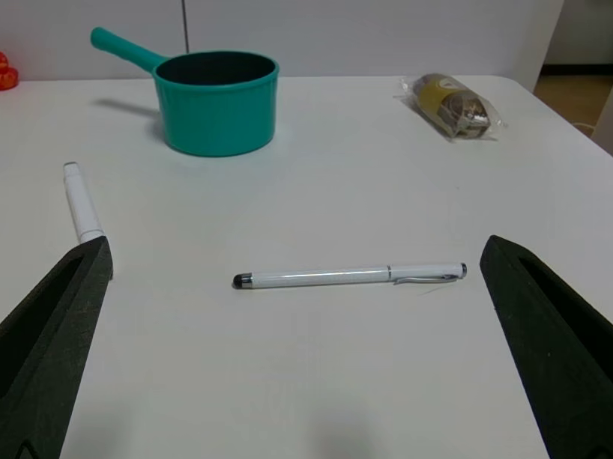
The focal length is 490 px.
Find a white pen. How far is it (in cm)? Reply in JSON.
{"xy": [350, 276], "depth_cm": 30.4}
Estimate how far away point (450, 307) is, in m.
0.286
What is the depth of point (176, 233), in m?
0.352
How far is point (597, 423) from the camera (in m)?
0.074
